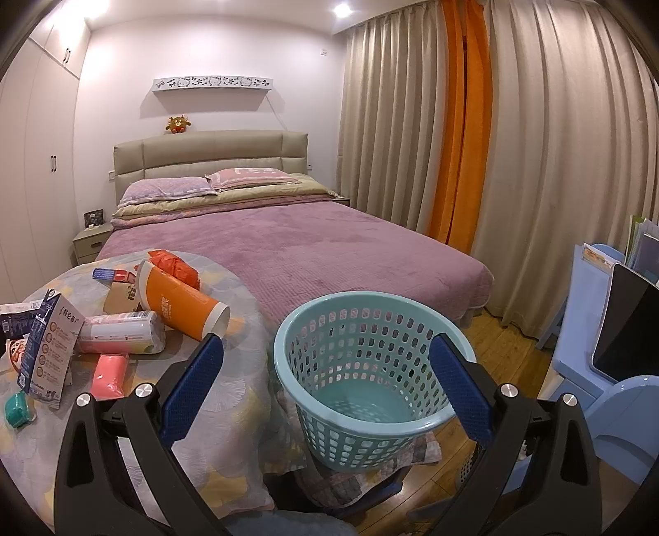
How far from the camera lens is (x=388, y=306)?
43.0 centimetres

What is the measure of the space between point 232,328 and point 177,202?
5.007 ft

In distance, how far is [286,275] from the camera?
0.845m

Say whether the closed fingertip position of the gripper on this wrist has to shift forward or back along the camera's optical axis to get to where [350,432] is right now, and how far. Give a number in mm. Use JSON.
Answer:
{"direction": "forward", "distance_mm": 72}

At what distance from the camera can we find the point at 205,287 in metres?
0.379

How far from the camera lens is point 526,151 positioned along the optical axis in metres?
1.141

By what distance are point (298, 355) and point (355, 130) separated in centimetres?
261.4

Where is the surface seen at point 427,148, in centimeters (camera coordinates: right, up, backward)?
(79.4, 96.7, -177.7)

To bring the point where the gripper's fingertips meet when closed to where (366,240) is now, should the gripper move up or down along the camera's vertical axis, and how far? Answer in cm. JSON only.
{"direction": "up", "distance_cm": 17.4}

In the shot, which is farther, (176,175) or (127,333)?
(176,175)

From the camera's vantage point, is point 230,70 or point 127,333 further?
point 230,70

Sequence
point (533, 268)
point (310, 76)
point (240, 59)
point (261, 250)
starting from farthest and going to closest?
1. point (310, 76)
2. point (240, 59)
3. point (533, 268)
4. point (261, 250)

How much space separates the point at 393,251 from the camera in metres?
1.124

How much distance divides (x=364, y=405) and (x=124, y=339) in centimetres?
42.6

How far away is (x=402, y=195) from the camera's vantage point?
2115 mm

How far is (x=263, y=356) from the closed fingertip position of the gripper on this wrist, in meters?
0.179

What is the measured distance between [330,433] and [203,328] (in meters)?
0.183

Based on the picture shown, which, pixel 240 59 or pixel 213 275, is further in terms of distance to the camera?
pixel 240 59

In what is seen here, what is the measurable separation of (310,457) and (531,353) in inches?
63.57

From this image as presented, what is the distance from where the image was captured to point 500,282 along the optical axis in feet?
4.968

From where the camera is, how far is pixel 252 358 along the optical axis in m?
0.266

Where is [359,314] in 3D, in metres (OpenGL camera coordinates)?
(0.054, -0.081, -0.440)

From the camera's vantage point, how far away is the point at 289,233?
124.1cm

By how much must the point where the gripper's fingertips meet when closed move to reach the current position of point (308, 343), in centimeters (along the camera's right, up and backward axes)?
(-3.4, -8.5, -26.9)

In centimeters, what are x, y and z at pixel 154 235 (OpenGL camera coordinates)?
(-95.7, 18.2, -115.0)

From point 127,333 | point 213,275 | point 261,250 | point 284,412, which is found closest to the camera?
point 127,333

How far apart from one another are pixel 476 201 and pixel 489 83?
0.986 metres
